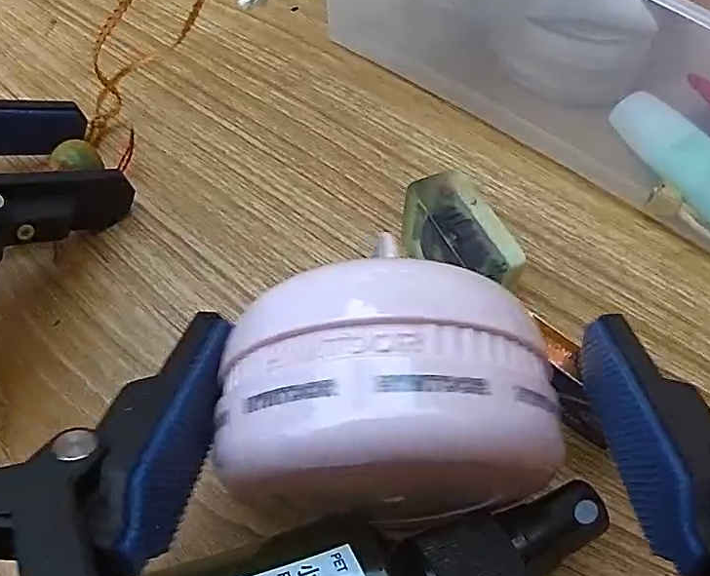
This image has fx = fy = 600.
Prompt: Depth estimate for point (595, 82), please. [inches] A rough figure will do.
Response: approx. 6 in

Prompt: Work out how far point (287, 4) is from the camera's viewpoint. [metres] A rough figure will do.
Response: approx. 0.24 m

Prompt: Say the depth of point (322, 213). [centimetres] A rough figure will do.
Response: approx. 18 cm

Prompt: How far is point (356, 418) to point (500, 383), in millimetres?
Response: approx. 22 mm

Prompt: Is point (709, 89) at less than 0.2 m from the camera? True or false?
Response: true

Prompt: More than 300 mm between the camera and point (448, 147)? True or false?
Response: false

